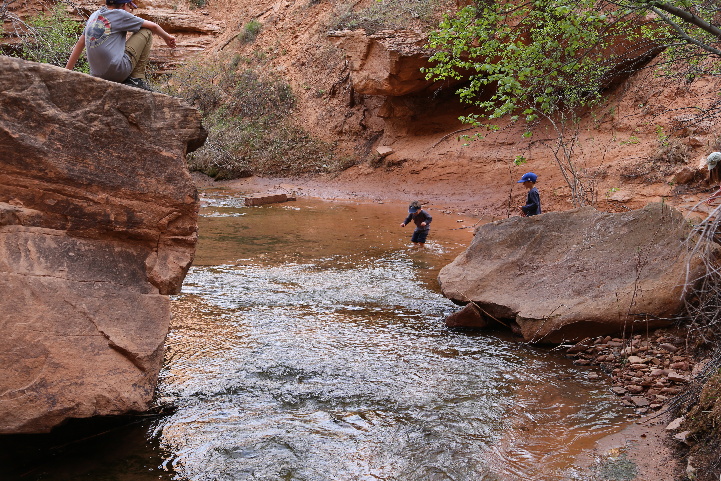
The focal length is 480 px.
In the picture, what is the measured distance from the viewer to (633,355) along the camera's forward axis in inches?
166

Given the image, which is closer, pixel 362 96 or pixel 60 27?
pixel 60 27

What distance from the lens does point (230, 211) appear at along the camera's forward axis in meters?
12.7

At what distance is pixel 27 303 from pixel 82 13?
418 centimetres

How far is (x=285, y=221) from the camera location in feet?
37.4

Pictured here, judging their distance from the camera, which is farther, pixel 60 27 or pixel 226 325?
pixel 60 27

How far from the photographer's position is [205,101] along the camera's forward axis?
72.5 feet

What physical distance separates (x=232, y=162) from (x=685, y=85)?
611 inches

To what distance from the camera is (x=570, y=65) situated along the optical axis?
4.84 metres

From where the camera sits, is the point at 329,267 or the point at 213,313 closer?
the point at 213,313

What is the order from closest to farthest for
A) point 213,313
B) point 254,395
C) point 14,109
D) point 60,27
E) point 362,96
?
point 14,109 < point 254,395 < point 213,313 < point 60,27 < point 362,96

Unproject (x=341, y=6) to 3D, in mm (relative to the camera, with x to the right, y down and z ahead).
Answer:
(-847, -10353, 21141)

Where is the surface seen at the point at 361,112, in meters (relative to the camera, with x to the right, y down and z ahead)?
(0.06, -5.09, 19.03)

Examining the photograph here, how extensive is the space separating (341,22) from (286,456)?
17.9 m

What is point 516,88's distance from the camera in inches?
219

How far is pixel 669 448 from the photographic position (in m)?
2.90

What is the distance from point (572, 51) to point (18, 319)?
18.7ft

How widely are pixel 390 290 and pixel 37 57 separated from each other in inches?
224

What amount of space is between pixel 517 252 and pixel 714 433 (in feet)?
10.5

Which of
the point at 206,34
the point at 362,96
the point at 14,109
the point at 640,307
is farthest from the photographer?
the point at 206,34

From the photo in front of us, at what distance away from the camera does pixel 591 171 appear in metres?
11.0

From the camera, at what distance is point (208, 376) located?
397 cm

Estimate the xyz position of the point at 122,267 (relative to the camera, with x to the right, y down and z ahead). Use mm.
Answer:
(-1669, 193, 3355)
